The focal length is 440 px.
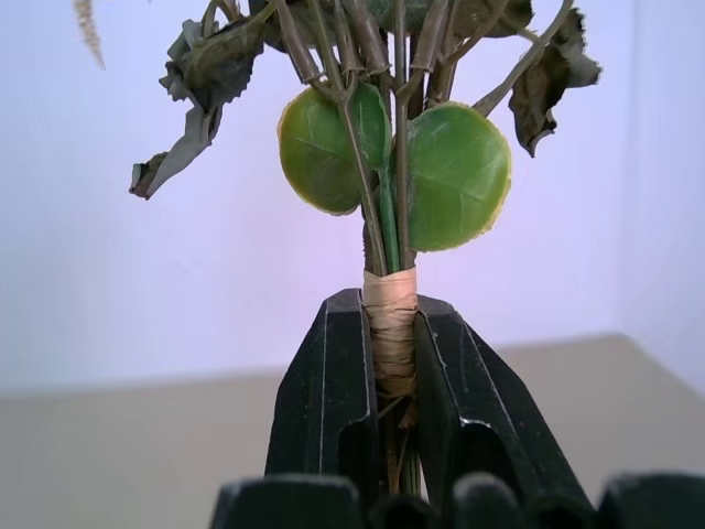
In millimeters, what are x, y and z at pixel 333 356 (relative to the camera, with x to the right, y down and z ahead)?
(-2, 15, 70)

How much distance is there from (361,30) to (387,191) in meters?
0.031

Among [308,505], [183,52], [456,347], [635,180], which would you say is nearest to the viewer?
[308,505]

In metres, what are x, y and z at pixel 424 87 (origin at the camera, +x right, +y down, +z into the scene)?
(0.016, -0.037, 0.092)

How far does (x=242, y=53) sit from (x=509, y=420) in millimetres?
92

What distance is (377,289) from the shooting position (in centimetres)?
8.7

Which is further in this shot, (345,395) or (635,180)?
(635,180)

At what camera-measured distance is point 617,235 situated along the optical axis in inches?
24.44

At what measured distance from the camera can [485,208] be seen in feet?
0.285

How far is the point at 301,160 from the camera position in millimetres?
91

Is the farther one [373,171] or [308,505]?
[373,171]

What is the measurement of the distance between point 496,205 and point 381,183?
0.077 ft

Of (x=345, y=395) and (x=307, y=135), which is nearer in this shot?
(x=345, y=395)

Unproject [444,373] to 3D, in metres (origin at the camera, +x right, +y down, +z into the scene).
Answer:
(0.015, 0.017, 0.068)

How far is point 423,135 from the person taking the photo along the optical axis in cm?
8.6

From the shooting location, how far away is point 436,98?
3.57 inches

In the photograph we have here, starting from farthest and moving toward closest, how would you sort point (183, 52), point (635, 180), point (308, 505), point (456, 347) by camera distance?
point (635, 180) > point (183, 52) > point (456, 347) > point (308, 505)

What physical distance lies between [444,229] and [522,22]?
2.06 inches

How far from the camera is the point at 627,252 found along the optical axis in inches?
24.71

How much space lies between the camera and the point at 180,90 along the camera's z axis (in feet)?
0.335

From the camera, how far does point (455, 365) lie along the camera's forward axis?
0.069 m
